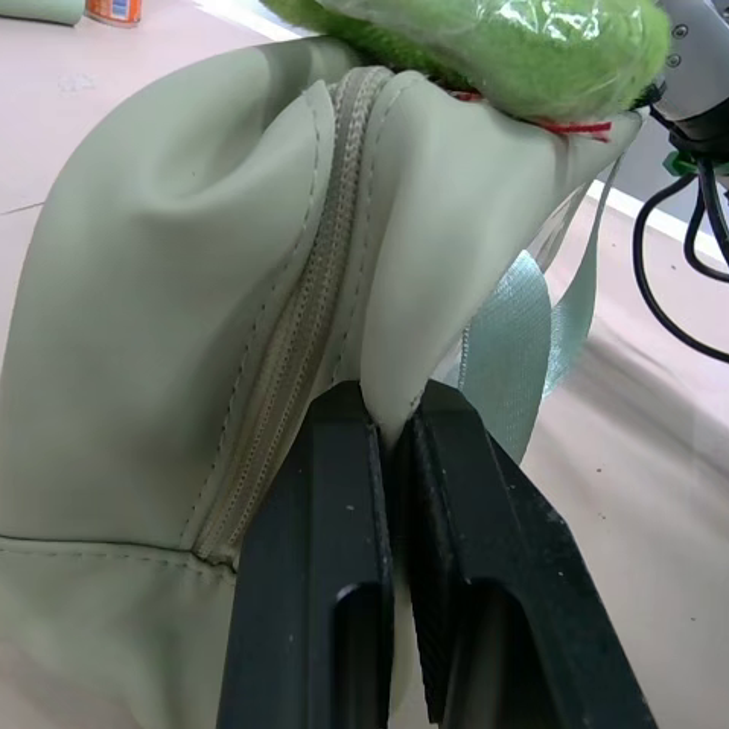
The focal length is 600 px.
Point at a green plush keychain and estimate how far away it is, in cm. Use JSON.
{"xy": [547, 60], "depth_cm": 9.2}
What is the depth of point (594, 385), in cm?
34.7
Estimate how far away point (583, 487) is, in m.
0.272
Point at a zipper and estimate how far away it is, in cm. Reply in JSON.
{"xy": [280, 399], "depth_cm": 9.8}
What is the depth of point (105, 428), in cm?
9.5
